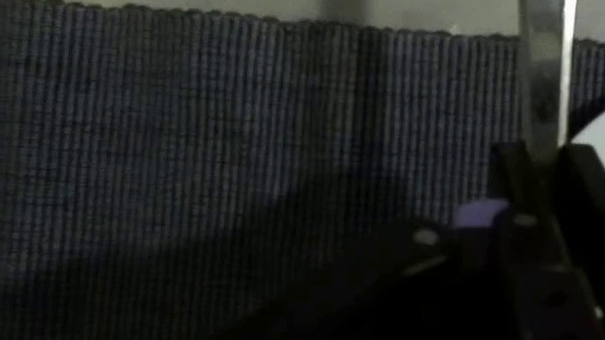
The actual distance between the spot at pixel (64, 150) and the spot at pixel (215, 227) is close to 0.05 m.
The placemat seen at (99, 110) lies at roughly 0.23 m from the camera.
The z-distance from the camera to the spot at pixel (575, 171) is 0.15 m.
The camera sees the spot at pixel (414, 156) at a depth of 0.21 m.
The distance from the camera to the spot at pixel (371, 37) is 0.21 m.
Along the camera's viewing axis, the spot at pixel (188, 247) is 0.23 m out.
